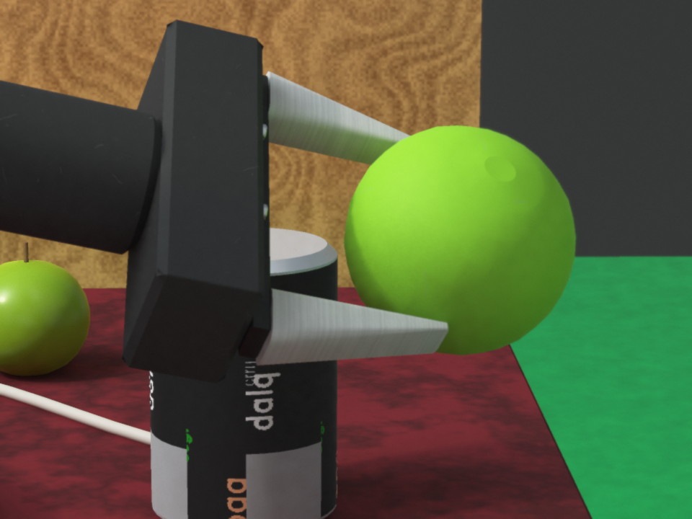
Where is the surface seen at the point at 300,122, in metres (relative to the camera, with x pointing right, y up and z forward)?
(-0.015, 0.044, 0.627)

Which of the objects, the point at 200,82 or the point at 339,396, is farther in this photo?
the point at 339,396

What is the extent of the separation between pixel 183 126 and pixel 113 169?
2.8 centimetres

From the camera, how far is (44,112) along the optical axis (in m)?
0.568

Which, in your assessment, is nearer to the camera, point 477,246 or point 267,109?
point 477,246

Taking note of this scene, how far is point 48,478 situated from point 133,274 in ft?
0.854

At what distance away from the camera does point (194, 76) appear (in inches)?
23.60

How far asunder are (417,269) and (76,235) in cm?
10.2

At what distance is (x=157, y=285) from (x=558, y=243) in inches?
5.04

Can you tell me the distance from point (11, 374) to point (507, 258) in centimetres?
44.8

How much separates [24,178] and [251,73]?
0.283ft

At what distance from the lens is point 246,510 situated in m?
0.741

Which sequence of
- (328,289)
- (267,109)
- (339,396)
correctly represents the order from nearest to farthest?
(267,109) < (328,289) < (339,396)

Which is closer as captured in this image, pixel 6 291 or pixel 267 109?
pixel 267 109

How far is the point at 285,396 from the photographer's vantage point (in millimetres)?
736

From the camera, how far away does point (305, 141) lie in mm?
633

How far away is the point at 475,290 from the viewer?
1.914 ft

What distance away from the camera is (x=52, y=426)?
89.2 cm

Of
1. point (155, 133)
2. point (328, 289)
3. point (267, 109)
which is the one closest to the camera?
point (155, 133)

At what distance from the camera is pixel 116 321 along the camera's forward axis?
1.086 metres

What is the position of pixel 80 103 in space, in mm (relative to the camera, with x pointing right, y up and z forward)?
(-79, 46, 577)

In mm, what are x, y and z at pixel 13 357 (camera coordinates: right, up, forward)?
(-163, -48, 951)

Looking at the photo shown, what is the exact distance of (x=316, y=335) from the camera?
568mm
